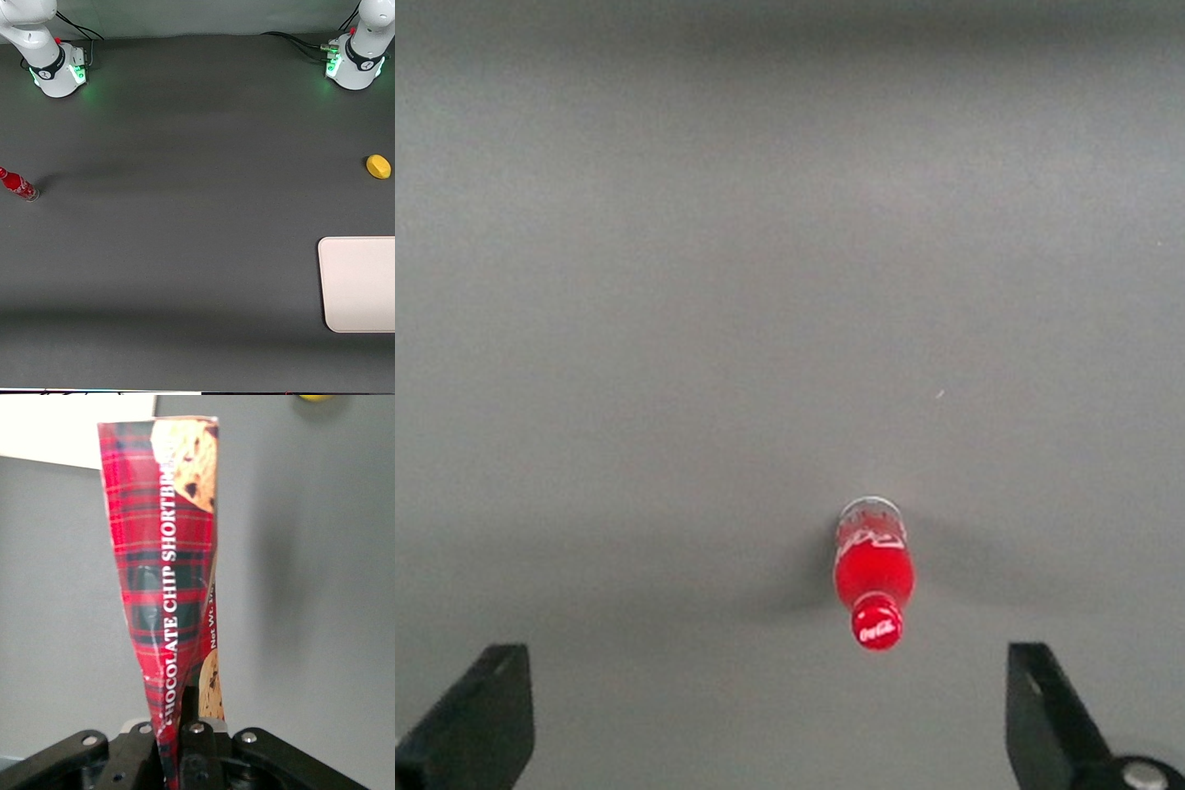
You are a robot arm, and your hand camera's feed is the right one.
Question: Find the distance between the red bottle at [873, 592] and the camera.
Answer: 53 centimetres

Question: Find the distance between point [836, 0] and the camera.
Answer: 58 centimetres

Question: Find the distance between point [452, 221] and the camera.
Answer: 62 centimetres

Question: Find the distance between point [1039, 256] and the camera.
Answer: 60 centimetres

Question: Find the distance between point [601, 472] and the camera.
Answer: 64 centimetres

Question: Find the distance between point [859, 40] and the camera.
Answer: 58 centimetres

